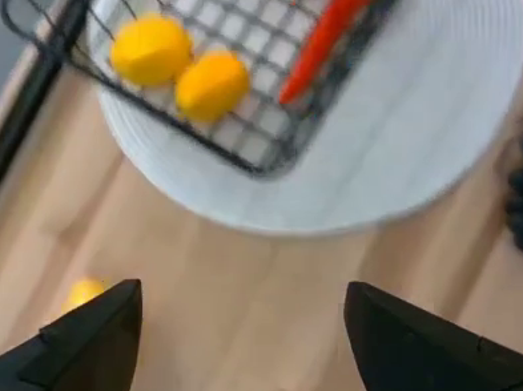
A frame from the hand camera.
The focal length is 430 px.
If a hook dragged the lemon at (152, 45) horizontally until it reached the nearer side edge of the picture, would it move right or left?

Left.

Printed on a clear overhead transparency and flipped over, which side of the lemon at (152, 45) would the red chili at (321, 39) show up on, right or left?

Left.

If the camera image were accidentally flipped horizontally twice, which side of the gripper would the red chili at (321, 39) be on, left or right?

Right.

